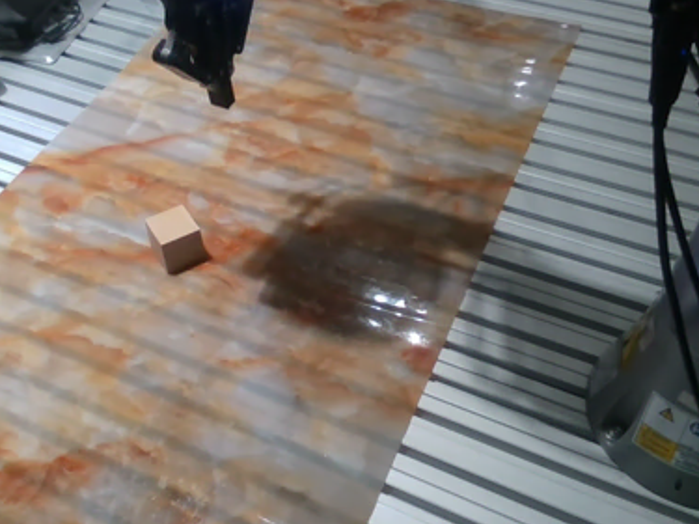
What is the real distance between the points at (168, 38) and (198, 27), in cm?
2.9
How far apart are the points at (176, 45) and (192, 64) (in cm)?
2.3
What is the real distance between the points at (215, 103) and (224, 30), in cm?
7.3
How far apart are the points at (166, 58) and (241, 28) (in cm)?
9.9
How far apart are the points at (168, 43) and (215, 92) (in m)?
0.08
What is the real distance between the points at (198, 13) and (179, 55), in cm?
4.1
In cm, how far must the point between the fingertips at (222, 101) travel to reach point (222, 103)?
1.4
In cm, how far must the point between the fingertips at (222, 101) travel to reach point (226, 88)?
1.6
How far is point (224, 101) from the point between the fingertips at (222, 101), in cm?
1.7
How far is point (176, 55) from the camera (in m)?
0.74
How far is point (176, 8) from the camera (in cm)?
73.2
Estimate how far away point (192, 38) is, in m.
0.76
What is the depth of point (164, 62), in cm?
75.6
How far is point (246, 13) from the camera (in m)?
0.81
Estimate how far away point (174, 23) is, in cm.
74.5
